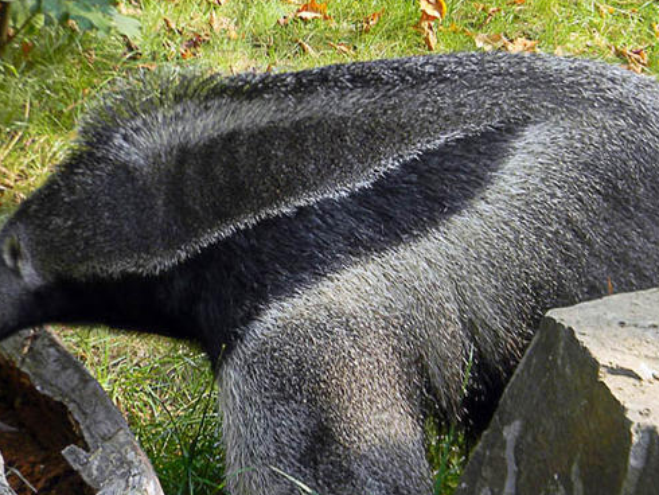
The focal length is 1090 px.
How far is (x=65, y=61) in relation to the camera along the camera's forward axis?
6743 millimetres

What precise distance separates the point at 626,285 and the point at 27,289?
6.91 ft

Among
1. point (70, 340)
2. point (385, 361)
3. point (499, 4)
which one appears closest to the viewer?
point (385, 361)

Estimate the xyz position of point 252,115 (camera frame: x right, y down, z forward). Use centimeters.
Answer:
(-27, -46, 383)

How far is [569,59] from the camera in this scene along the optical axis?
405 centimetres

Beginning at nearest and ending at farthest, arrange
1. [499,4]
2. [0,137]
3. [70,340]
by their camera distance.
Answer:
[70,340] → [0,137] → [499,4]

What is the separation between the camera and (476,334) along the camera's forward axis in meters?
3.67

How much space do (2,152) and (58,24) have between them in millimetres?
795

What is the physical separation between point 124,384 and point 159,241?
1.26 meters

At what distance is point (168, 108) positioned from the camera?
4.02 meters

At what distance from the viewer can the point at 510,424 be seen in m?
3.01

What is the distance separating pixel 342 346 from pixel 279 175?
62 centimetres

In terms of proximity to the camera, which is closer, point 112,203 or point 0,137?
point 112,203

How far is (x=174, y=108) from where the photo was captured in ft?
13.2

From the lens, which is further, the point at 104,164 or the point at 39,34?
the point at 39,34

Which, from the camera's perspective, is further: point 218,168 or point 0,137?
point 0,137

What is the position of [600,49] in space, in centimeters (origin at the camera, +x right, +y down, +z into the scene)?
(177, -130, 707)

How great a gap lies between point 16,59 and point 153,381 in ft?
8.57

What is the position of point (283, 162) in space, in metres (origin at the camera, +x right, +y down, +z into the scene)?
(-0.15, -0.29, 3.68)

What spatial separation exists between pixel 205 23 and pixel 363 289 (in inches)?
173

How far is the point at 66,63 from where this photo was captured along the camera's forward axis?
22.0ft

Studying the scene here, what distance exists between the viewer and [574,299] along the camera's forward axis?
359cm

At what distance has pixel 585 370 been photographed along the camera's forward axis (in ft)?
8.94
